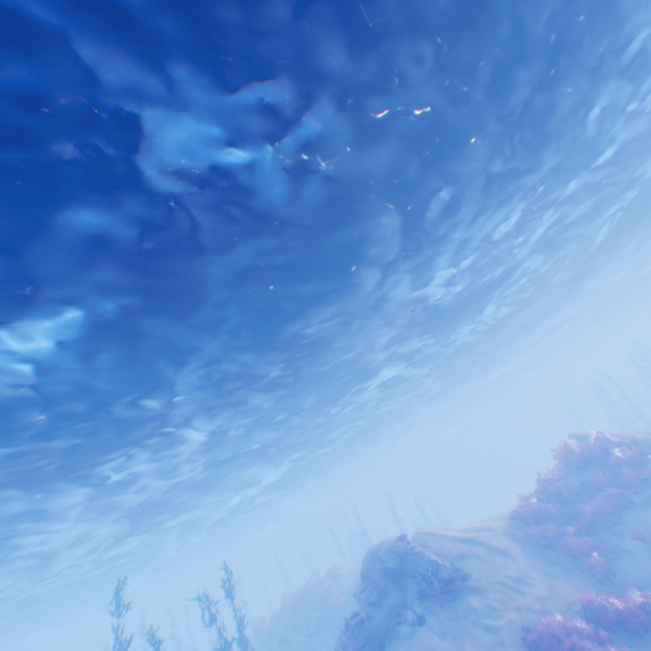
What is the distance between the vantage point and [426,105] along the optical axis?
891 centimetres

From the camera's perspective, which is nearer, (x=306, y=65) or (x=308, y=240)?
(x=306, y=65)

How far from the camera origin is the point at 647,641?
31.5 ft

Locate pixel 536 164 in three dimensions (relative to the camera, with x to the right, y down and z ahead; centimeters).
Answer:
(738, -564, 1310)

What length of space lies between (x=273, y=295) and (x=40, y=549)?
846 inches

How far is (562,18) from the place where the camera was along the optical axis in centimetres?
884

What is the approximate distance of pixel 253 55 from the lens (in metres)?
6.35

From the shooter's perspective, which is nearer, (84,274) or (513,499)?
(84,274)

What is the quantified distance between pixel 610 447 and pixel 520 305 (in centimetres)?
1188

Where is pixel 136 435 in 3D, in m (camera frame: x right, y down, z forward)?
(-7.92, 4.59, 14.88)

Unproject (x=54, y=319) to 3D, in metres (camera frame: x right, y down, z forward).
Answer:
(-6.55, -0.15, 8.58)

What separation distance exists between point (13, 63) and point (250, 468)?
1033 inches

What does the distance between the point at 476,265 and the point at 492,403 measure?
188 ft

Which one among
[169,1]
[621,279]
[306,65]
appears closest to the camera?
[169,1]

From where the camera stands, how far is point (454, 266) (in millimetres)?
16394

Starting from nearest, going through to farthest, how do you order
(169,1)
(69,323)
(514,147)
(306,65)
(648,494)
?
(169,1)
(306,65)
(69,323)
(514,147)
(648,494)

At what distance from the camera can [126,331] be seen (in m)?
10.0

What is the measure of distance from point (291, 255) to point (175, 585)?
79692 millimetres

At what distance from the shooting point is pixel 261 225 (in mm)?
9372

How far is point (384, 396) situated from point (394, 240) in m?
17.9

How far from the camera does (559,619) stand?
10206mm

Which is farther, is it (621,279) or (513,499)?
(513,499)

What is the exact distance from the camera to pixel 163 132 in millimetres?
6606
